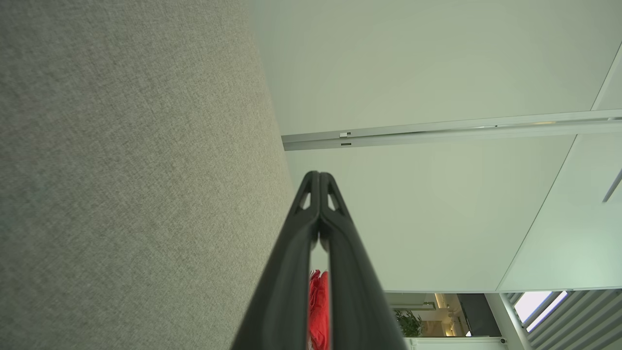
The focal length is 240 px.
Q: Does the camera see the surface at 254,265 from a shorter distance than the garment at 319,311? (Y/N)
A: Y
Q: What's the distance from my viewpoint to the surface at 104,188? (Unit: inches) Round it.
A: 5
Q: Estimate the distance from the camera to the surface at 409,144. (Unit: inches) Round it.
A: 29
Q: Which one is closer up, the surface at 470,282 or the surface at 334,54?
A: surface at 334,54
Q: Between the garment at 319,311 and the surface at 334,54, what's the distance? (Unit: inches) Round it.
A: 23
Q: Please tell me the depth of the surface at 521,284 as seen from the camera. (Unit: inches) Round it.
A: 42
Q: Tell me the distance from the camera to the surface at 83,326. (Unit: inches) Round it.
A: 4
